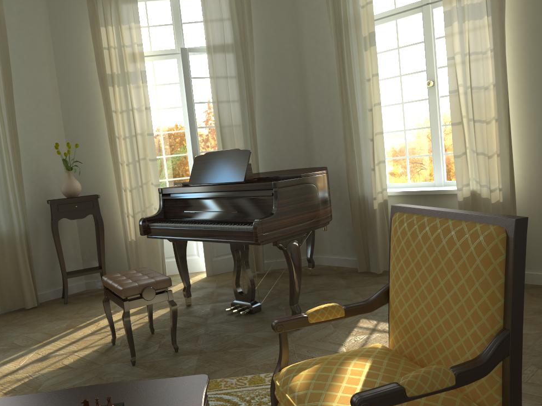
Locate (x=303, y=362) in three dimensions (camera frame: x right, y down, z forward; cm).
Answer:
(12, 59, 183)

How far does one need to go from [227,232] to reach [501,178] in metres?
2.39

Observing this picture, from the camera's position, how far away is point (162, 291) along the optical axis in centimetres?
360

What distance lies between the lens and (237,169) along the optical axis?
13.0 feet

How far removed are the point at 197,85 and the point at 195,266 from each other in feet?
7.27

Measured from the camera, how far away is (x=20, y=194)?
517 centimetres

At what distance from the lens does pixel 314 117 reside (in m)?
5.65

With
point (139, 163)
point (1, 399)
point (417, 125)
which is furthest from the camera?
point (139, 163)

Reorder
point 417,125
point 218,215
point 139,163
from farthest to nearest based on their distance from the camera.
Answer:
point 139,163
point 417,125
point 218,215

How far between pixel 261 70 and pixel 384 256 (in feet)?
8.31

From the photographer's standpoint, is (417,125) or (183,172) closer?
(417,125)

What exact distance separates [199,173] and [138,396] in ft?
8.65

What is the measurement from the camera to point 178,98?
597 centimetres

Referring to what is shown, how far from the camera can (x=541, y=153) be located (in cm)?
412

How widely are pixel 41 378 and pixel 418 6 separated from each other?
15.5 ft

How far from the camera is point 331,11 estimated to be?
507 centimetres

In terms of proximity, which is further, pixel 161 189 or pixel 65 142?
pixel 65 142

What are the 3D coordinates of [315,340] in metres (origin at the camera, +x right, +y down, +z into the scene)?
(0.32, 0.99, 3.52)

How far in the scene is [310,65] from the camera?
5593 mm

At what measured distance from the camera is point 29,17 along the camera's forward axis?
5375 mm

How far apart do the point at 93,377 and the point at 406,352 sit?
229 cm

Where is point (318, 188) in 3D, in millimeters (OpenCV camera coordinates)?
(384, -115, 3914)

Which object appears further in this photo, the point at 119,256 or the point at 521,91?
the point at 119,256
